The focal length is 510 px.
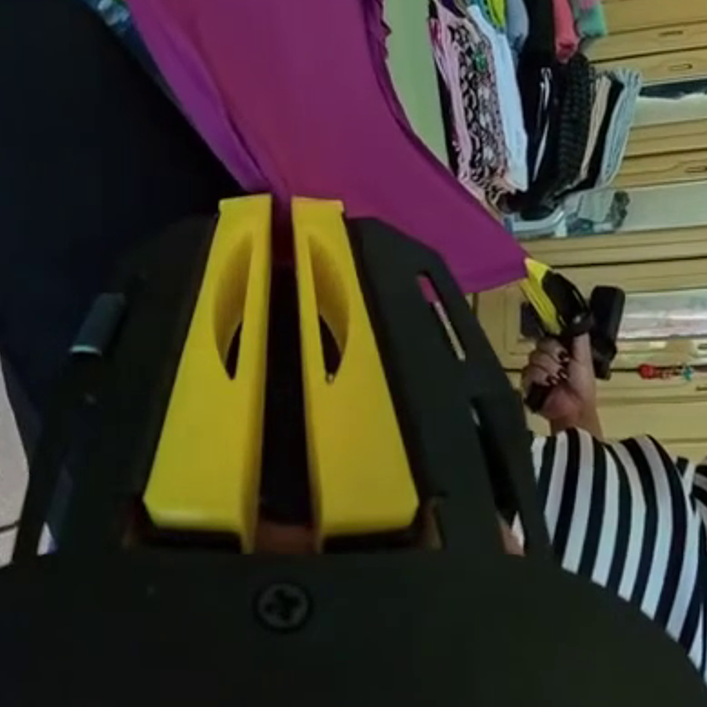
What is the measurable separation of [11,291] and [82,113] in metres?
0.123

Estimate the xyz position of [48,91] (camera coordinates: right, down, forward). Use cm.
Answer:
(-19.4, -15.8, 25.3)

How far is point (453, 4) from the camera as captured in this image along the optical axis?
1363 mm

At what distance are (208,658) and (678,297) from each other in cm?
235.6

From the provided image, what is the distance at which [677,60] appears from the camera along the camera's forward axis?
1.735m

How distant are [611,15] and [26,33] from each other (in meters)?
2.504

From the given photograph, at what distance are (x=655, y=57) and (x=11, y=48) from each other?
2433mm

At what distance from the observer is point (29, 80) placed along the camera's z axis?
9.72 inches

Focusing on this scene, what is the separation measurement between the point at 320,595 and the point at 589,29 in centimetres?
214.2

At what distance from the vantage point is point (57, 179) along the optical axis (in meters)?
0.258

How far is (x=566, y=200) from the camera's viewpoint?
74.01 inches

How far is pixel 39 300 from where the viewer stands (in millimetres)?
257

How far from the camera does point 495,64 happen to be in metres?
1.161

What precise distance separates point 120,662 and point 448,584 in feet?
0.124

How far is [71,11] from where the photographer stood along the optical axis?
26.6 centimetres

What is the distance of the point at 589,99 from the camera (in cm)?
159.5

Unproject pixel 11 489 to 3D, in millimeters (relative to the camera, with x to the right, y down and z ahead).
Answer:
(-673, 316, 891)

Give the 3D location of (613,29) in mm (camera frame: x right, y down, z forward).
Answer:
(1246, -1367, 1842)
